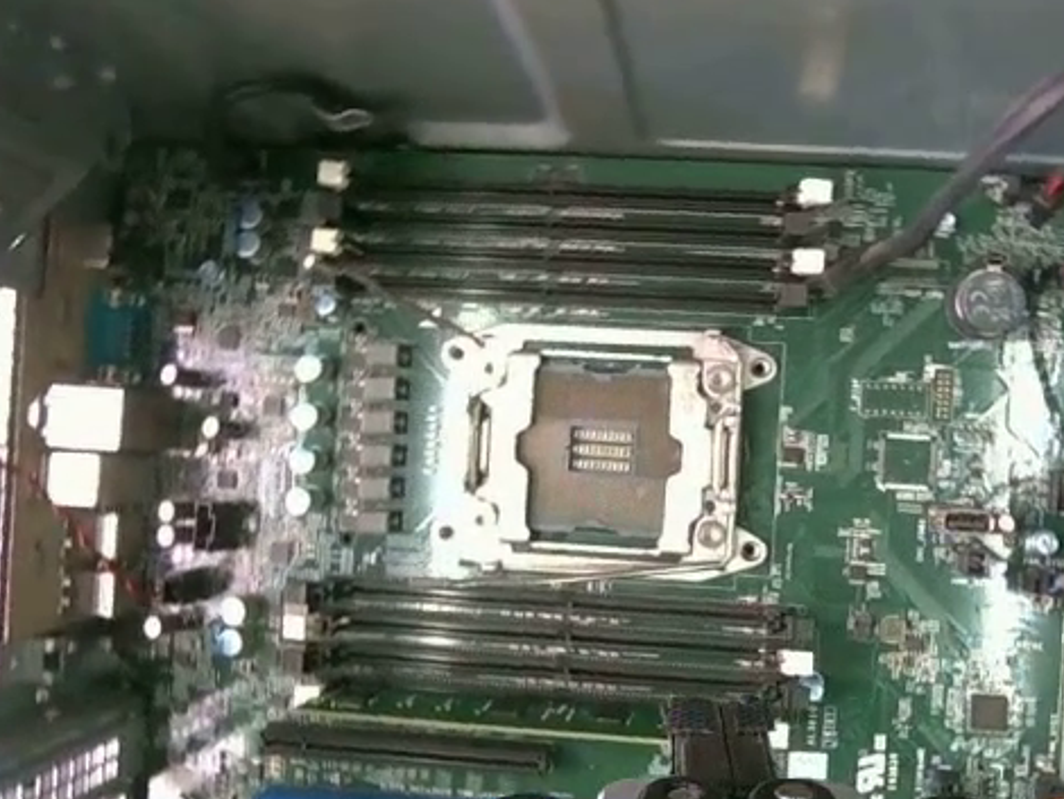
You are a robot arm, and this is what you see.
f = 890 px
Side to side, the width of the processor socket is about 9.2 centimeters.
